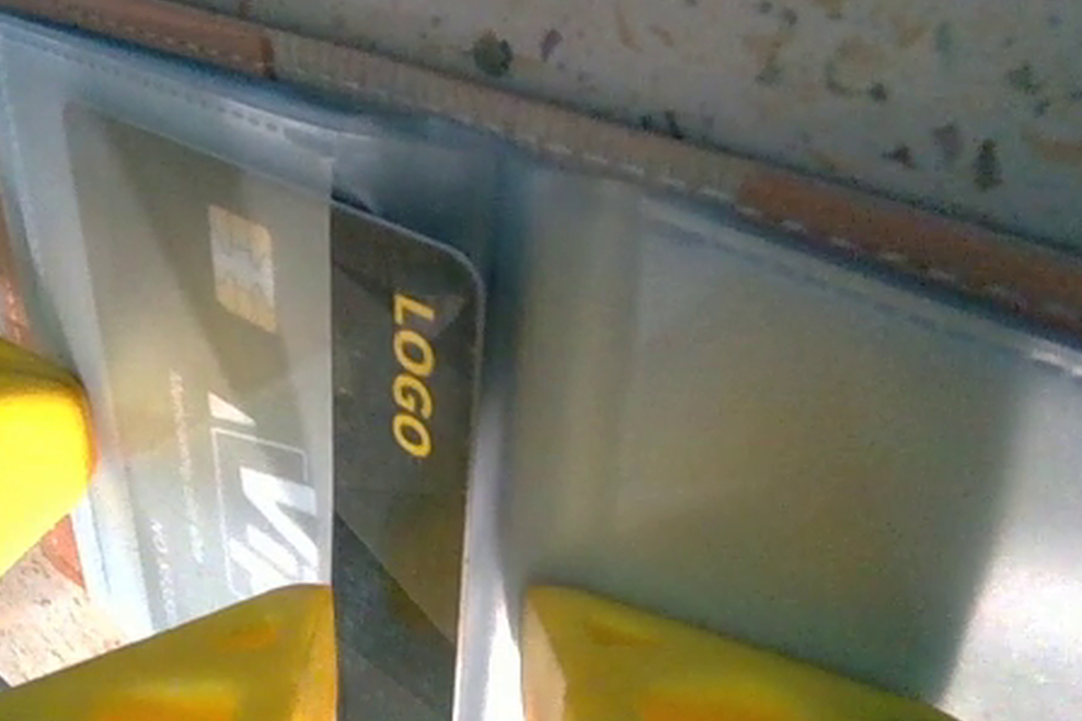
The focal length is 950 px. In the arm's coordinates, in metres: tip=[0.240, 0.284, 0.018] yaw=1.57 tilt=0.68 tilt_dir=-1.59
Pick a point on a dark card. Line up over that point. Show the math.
Dark card: at (405, 393)
Where the gripper would land: (433, 628)
Offset right in the image: about -0.003 m
Offset up in the image: about 0.027 m
Image right, in the arm's axes = (cos(yaw), sin(yaw)) = (cos(1.57), sin(1.57)) = (0.001, 1.000)
Image up, in the arm's axes = (-sin(yaw), cos(yaw)) = (-1.000, 0.001)
Move = offset right * image right + offset up * image up = -0.003 * (0.001, 1.000) + 0.027 * (-1.000, 0.001) = (-0.027, -0.003) m
Goal = tip + move = (0.240, 0.284) + (-0.027, -0.003) = (0.213, 0.281) m
Length of the move = sqrt((-0.027)^2 + (-0.003)^2) = 0.027 m
Lined up before moving (within 0.02 m)? 0.027 >= 0.02, so no
